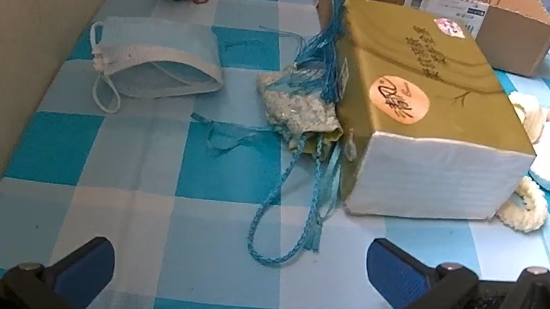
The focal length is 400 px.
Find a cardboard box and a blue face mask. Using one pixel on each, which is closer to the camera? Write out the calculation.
Cardboard box: at (436, 142), depth ≈ 16.0 cm
Blue face mask: at (142, 57), depth ≈ 23.1 cm
Compare the depths: 16.0 < 23.1
Closer to the camera: cardboard box
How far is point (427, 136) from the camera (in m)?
0.16
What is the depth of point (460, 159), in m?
0.17
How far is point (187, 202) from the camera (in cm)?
20.4
